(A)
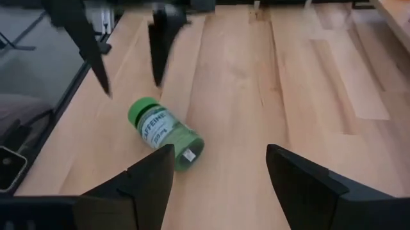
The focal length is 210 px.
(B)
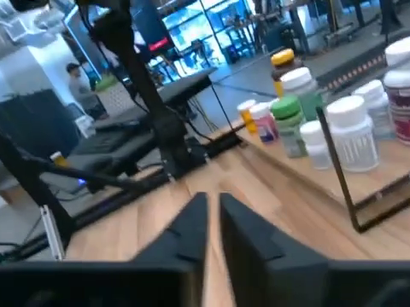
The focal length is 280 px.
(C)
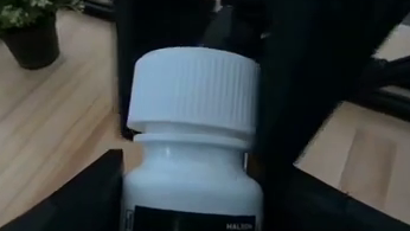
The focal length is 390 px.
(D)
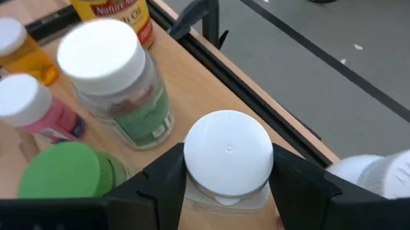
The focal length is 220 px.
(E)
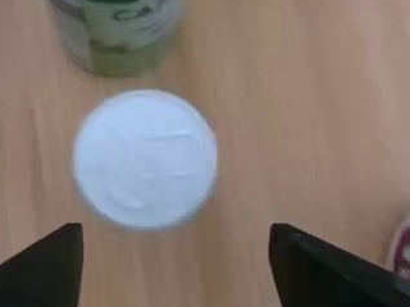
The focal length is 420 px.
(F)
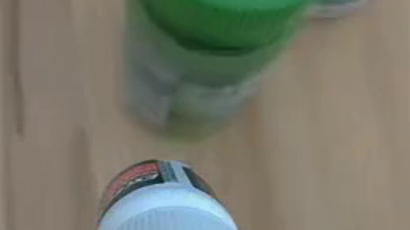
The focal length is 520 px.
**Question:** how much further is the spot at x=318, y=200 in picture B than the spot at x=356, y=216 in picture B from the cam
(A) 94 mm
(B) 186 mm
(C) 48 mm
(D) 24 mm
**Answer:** (A) 94 mm

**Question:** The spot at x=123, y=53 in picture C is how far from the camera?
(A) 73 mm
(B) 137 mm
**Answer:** (B) 137 mm

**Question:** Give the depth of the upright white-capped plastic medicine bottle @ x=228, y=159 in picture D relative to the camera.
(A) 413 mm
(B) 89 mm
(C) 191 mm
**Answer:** (B) 89 mm

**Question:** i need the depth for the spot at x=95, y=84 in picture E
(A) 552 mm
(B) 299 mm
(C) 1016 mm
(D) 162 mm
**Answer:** (D) 162 mm

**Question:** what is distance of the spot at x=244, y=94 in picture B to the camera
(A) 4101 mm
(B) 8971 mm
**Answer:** (A) 4101 mm

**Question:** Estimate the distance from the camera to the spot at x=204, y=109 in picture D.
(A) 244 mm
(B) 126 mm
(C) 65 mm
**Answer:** (A) 244 mm

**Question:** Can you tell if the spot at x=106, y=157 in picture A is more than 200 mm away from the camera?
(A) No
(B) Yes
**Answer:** (B) Yes

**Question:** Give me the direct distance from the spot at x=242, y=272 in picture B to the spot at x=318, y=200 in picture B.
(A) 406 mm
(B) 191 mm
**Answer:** (A) 406 mm

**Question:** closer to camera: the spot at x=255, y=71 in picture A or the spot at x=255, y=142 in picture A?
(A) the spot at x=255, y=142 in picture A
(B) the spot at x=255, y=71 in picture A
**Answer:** (A) the spot at x=255, y=142 in picture A

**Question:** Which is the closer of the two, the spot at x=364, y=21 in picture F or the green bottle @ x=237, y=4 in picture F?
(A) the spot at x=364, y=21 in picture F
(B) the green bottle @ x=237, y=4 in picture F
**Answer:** (B) the green bottle @ x=237, y=4 in picture F

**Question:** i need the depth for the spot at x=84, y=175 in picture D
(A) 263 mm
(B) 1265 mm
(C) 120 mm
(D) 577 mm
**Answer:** (C) 120 mm

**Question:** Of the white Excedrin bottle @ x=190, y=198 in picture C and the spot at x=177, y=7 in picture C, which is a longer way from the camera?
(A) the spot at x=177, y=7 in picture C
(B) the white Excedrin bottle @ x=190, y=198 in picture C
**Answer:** (A) the spot at x=177, y=7 in picture C

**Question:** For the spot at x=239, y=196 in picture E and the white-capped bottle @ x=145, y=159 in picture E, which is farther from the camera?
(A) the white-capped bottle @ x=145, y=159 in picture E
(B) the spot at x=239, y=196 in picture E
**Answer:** (B) the spot at x=239, y=196 in picture E

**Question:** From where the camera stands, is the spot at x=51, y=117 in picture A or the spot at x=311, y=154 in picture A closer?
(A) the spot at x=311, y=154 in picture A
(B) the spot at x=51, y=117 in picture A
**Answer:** (A) the spot at x=311, y=154 in picture A

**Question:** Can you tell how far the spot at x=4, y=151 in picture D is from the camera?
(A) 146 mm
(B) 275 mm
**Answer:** (B) 275 mm

